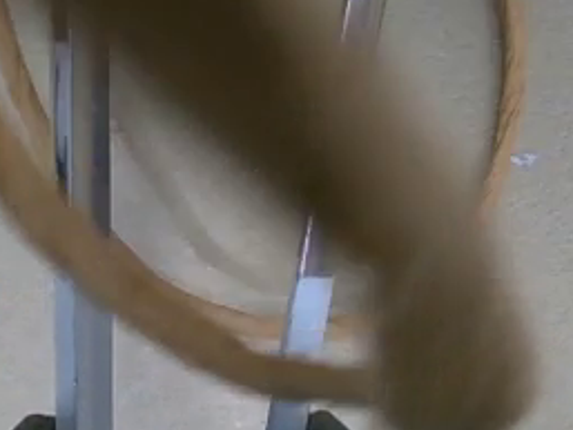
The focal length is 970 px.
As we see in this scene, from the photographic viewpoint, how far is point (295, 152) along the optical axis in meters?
0.18

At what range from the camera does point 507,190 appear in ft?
0.58

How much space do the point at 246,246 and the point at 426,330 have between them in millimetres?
38

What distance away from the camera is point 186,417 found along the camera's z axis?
19.3 cm

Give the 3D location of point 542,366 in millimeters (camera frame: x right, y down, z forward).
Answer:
(48, 29, 187)

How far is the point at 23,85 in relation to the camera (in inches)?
6.97

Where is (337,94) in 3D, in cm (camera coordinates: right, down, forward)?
(0.8, -2.1, 17.4)

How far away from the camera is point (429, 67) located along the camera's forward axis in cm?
17.3

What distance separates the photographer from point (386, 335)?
18.6 centimetres

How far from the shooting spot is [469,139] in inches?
6.94

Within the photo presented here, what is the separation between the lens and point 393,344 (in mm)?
186

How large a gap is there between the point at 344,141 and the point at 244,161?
0.060 feet

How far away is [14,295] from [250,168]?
5.4 centimetres

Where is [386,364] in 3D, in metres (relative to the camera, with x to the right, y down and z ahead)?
(0.019, 0.029, 0.187)

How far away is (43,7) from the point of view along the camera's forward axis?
0.17m
